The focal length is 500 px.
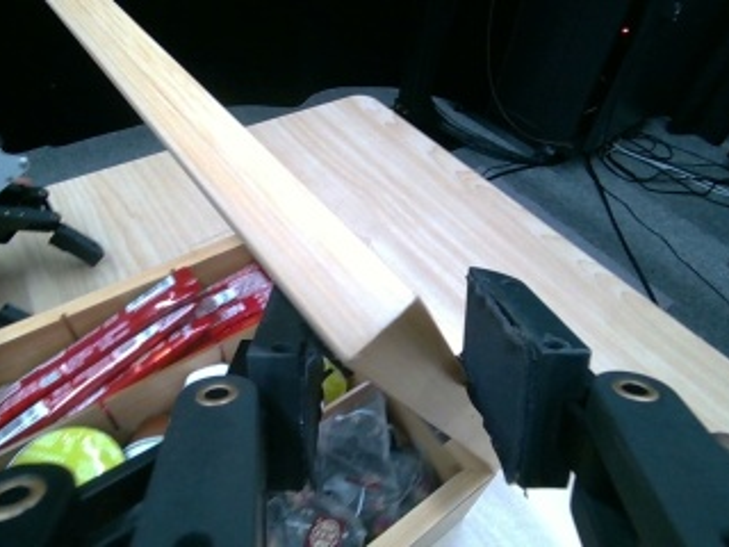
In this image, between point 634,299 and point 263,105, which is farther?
point 263,105

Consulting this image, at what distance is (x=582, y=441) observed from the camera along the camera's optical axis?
2.79 inches

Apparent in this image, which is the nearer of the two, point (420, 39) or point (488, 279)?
point (488, 279)

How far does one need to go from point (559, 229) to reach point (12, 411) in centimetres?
145.8

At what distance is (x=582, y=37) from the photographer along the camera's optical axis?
1.39 m

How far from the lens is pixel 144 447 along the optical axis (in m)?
0.26

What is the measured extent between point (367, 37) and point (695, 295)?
3.985ft

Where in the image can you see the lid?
(258, 210)

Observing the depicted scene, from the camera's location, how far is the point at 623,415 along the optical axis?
6.3 centimetres

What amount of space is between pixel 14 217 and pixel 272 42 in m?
1.19

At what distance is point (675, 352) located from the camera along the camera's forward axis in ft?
1.34

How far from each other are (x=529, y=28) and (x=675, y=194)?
2.444 feet

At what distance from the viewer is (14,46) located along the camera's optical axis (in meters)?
1.20

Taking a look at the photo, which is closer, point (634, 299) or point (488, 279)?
point (488, 279)

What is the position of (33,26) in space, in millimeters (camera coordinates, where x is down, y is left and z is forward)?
(-615, 824, 1198)

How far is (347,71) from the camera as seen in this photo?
62.99 inches

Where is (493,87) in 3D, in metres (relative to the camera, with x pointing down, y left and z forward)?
(-0.585, -0.405, 1.566)

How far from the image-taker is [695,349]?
41.2 centimetres
